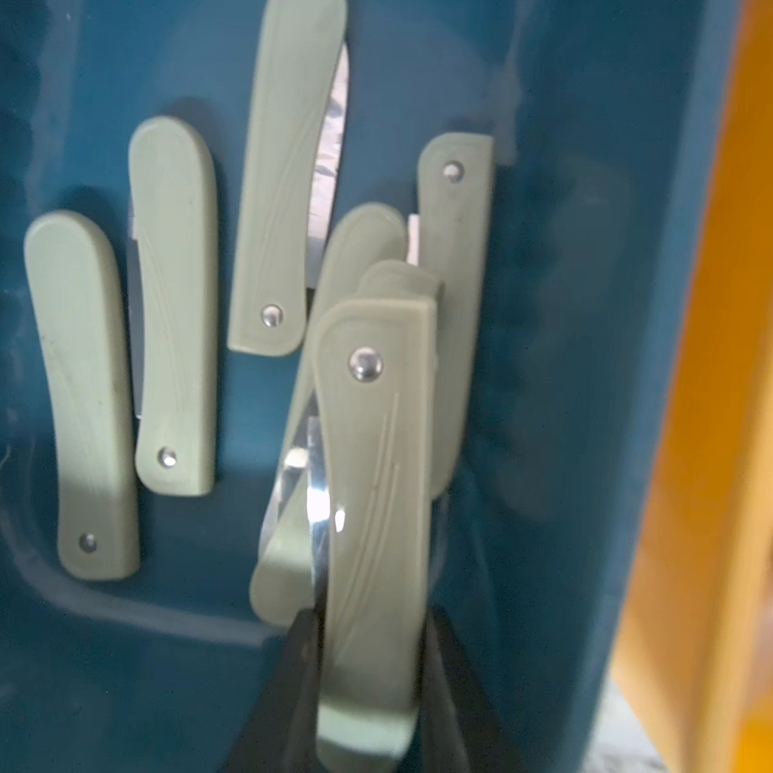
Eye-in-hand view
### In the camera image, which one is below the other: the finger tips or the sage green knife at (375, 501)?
the finger tips

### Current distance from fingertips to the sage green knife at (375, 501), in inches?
1.3

